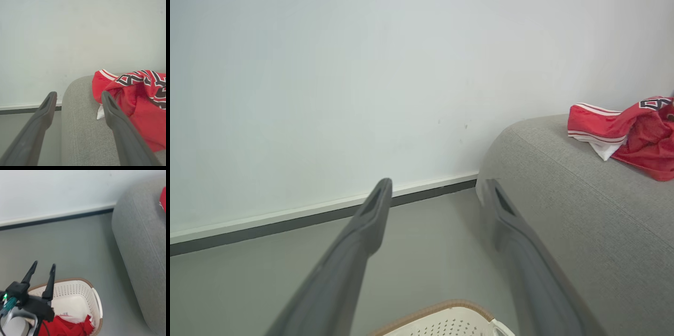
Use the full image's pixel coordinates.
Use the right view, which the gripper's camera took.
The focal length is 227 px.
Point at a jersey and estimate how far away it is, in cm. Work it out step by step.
Pixel: (640, 135)
Edge pixels: (636, 103), (642, 171)
Size in pixels = sqrt((642 - 636)^2 + (171 - 103)^2) = 68 px
Real size: about 11.8 cm
Depth = focal length * real size / size in pixels = 227 * 11.8 / 68 = 39.4 cm
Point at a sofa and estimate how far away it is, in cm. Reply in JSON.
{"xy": [603, 223], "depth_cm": 36.6}
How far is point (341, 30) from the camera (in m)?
0.401
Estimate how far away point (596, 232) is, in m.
0.372
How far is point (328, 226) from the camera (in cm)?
62.7
